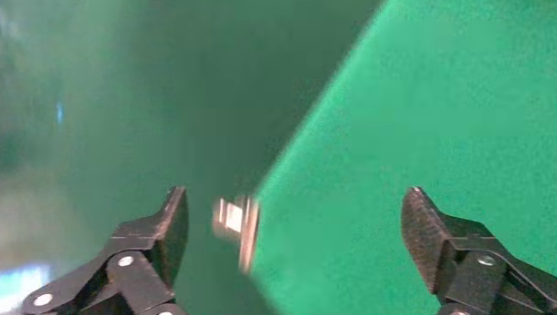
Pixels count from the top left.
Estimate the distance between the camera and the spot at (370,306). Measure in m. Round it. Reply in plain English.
The camera is 0.35 m from the spot at (370,306).

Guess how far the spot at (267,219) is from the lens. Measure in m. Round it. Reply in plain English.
That's 0.42 m.

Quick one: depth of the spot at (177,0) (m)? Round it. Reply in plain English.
I'd say 0.46 m.

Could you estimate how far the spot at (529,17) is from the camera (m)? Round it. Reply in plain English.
Maybe 0.24 m.

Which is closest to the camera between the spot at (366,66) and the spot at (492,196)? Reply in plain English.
The spot at (492,196) is closest.

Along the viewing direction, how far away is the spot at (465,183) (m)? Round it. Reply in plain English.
0.28 m from the camera.

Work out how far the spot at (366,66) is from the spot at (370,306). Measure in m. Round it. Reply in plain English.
Close to 0.21 m.

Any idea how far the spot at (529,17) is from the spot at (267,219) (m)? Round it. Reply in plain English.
The distance is about 0.28 m.

